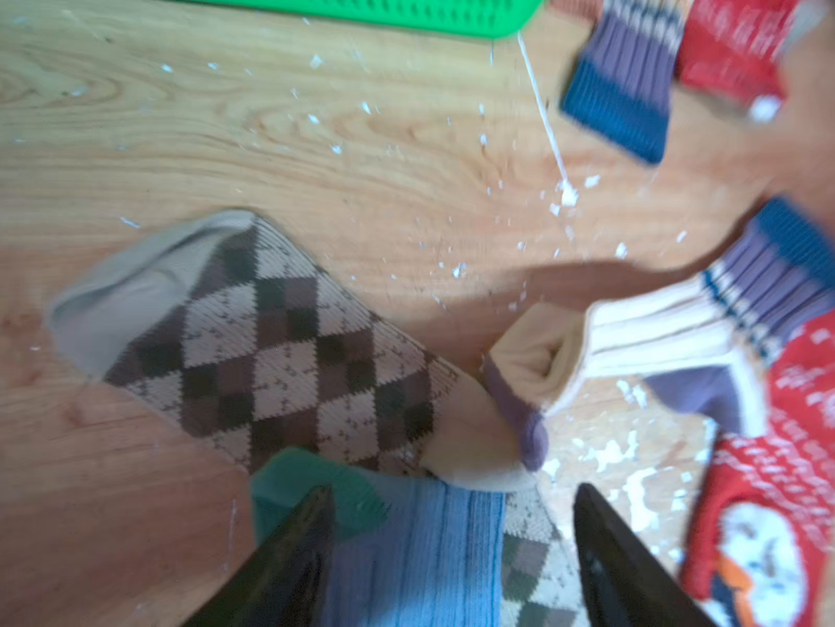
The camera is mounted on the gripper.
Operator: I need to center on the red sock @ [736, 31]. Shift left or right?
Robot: Right
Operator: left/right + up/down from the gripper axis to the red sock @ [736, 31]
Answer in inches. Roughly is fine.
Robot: 9in to the right / 6in up
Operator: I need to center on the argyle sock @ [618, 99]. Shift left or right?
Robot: Right
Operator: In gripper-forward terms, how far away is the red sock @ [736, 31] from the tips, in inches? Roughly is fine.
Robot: About 10in
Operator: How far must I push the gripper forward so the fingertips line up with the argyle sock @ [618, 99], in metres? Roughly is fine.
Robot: About 0.19m
